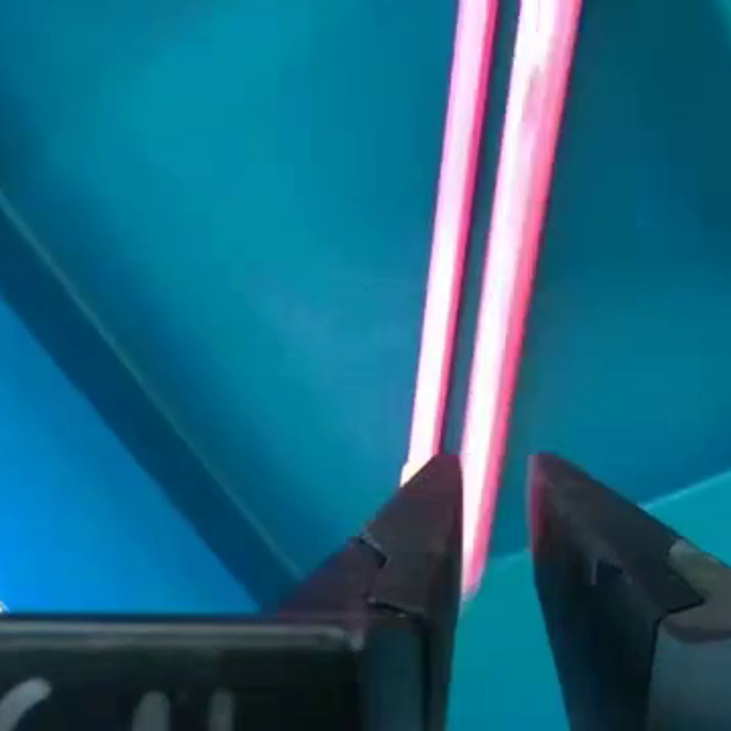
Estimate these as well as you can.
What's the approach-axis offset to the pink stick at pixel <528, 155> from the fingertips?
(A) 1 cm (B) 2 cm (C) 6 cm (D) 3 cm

C

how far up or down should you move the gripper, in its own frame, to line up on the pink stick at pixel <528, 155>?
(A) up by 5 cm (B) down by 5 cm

A

